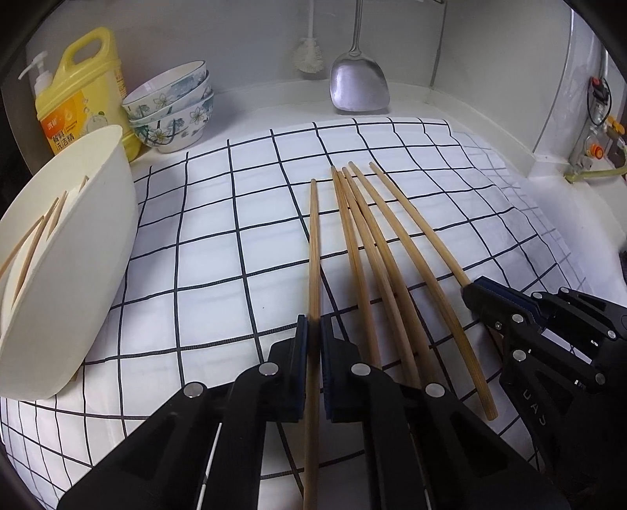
Operator: From where this photo was taken, how far away is point [450, 277] in centimeters?
Robot: 14.9
Operator: Say the depth of point [125, 167]. Give it in centimeters.
Robot: 13.2
Operator: What is the direct line distance between point [309, 63] and point [366, 408] in centimeters?
Robot: 41.0
Operator: camera to point [281, 209] distance pls
Give it in centimeters.
Robot: 18.0
Operator: Which lies at a shorter distance from the camera: point [116, 228] or point [366, 408]?
Robot: point [366, 408]
Operator: Please report the distance between the lens and point [320, 295]. Give it in centimeters.
Robot: 14.0
